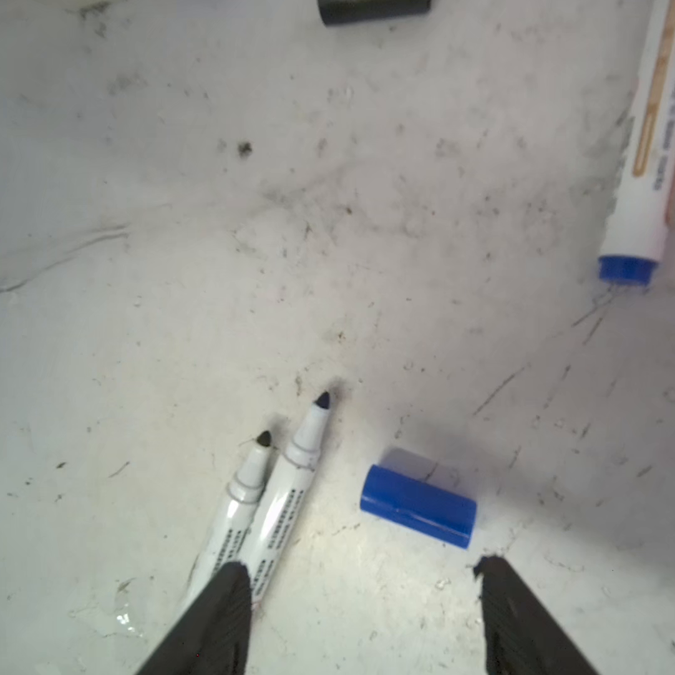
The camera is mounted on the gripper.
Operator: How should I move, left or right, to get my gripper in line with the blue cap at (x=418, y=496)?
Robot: right
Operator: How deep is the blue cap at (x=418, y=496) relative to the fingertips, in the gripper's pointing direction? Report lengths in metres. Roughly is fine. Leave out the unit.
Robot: 0.03
